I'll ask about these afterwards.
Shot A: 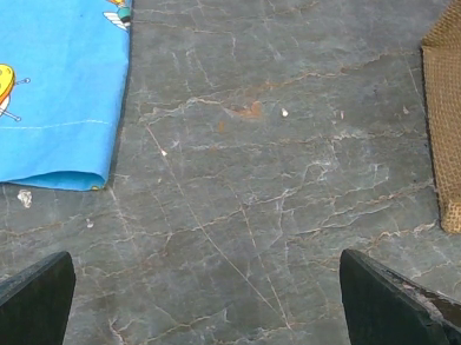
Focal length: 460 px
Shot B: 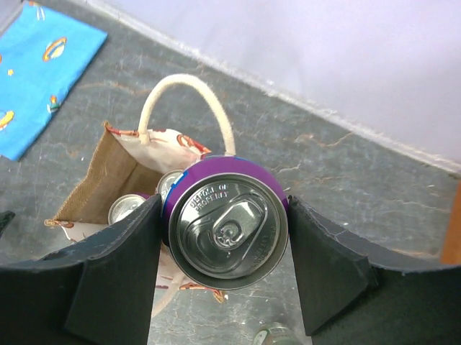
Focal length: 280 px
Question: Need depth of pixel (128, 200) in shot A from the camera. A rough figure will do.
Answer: The depth is 0.22 meters.

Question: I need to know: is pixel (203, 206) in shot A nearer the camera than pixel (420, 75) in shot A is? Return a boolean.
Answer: True

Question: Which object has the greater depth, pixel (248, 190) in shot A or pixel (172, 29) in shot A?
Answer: Pixel (172, 29) in shot A is deeper.

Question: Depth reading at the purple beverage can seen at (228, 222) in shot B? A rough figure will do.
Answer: 0.13 meters, roughly.

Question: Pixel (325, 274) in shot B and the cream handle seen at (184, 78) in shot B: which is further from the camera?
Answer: The cream handle seen at (184, 78) in shot B, I'd say.

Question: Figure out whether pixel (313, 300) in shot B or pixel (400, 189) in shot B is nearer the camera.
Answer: Going with pixel (313, 300) in shot B.

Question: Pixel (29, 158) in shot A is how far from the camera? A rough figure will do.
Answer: Looks like 0.22 meters.

